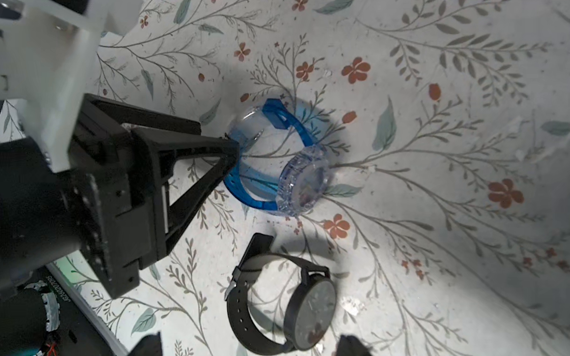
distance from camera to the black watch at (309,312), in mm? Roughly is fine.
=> roughly 178 mm
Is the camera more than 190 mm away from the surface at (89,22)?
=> no
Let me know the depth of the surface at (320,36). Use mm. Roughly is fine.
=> roughly 226 mm
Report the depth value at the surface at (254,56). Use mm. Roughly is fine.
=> roughly 246 mm
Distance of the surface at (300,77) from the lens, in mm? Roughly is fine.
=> roughly 228 mm
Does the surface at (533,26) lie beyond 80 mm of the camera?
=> yes
